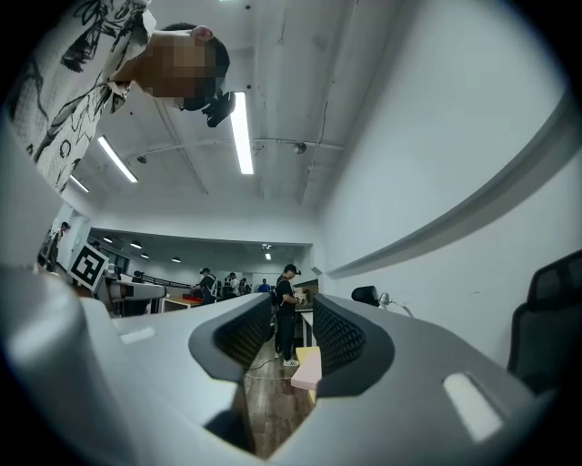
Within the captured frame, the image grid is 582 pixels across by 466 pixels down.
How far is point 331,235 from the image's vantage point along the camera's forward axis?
2.360 m

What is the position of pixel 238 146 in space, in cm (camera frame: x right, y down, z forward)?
(-68.0, -108.5, 160.5)

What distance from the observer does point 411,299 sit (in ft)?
2.776

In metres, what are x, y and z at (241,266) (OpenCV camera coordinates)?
(-1.849, 1.408, 4.970)

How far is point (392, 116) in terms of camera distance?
866mm

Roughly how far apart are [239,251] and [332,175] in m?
4.358

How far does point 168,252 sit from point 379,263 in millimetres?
7263

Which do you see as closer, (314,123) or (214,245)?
(314,123)

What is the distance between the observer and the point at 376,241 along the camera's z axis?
120.6 centimetres

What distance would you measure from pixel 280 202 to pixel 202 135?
2125mm

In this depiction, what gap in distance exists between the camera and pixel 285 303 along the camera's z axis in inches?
79.00

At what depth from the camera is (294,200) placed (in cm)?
332.6

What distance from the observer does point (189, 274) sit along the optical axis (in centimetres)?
464.6

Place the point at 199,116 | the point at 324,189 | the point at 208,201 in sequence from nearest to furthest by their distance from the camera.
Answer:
1. the point at 199,116
2. the point at 324,189
3. the point at 208,201

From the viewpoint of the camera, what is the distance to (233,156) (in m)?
2.265

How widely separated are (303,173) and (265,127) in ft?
3.676

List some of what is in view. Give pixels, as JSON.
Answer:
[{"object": "pink board", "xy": [310, 366]}]

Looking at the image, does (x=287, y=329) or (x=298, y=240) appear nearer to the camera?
(x=287, y=329)
